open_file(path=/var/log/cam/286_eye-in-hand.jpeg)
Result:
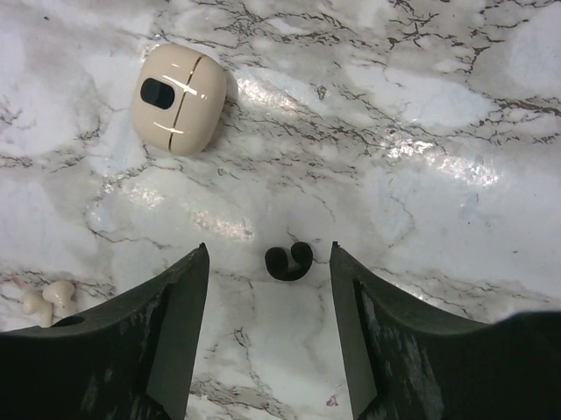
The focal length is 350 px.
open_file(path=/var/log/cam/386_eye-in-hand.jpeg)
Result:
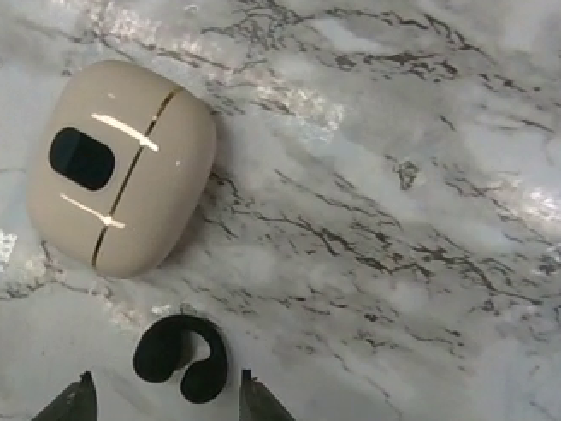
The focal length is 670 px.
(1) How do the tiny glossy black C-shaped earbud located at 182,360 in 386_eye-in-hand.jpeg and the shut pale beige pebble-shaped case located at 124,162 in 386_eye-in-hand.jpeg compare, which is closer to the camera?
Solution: Closer: the shut pale beige pebble-shaped case
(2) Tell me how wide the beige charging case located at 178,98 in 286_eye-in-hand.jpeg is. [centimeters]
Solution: I'd say 4.3cm.
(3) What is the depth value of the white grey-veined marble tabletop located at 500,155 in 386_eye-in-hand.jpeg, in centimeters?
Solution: 16.6cm or so.
